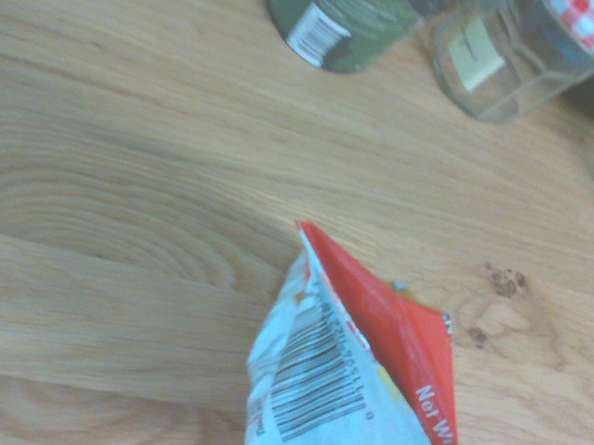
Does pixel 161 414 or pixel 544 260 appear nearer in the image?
pixel 161 414

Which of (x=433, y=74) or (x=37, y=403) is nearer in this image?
(x=37, y=403)

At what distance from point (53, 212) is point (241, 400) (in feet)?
0.357

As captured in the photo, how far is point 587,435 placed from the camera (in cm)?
37.4

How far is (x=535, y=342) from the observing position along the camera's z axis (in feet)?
1.233

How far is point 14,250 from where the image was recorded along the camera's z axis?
0.832 ft

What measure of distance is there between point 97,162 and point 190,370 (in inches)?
3.74

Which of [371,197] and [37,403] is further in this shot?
[371,197]

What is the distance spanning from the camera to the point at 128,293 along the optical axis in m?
0.270

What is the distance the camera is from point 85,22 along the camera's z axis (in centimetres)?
29.4

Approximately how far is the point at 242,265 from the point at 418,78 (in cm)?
16.8

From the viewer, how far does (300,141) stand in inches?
13.14

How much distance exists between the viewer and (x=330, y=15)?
31.7cm

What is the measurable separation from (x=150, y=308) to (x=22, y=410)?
5.9 centimetres

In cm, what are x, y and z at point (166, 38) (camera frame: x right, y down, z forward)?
(-6.1, -8.6, 31.2)

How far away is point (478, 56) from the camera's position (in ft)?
1.194

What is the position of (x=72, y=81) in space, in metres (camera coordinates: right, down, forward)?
(-0.095, -0.060, 0.283)
